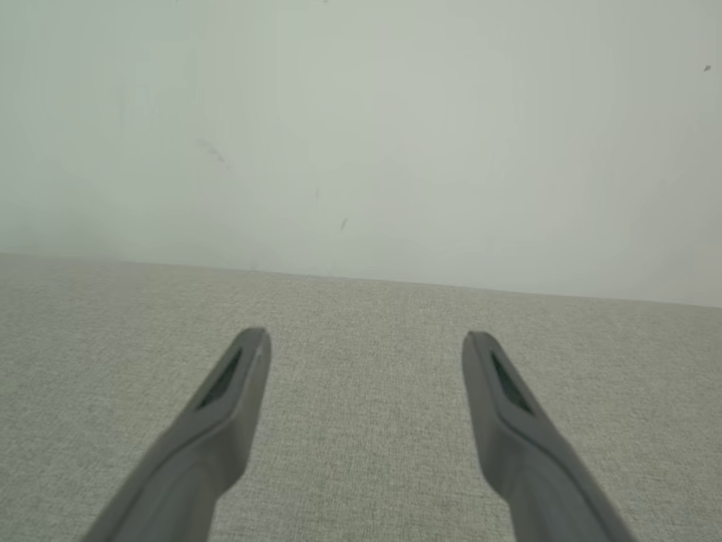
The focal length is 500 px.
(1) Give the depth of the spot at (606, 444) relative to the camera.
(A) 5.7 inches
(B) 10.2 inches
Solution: (B)
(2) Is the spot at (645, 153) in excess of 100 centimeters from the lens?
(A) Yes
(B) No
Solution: (B)
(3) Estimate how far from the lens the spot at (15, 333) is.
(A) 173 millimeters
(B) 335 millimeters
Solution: (B)
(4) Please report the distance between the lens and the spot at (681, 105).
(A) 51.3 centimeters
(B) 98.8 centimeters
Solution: (A)
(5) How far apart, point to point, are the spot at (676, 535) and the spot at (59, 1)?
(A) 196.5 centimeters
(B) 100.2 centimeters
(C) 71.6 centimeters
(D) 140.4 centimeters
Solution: (C)
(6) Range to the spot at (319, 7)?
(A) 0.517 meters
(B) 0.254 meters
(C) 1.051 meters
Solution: (A)
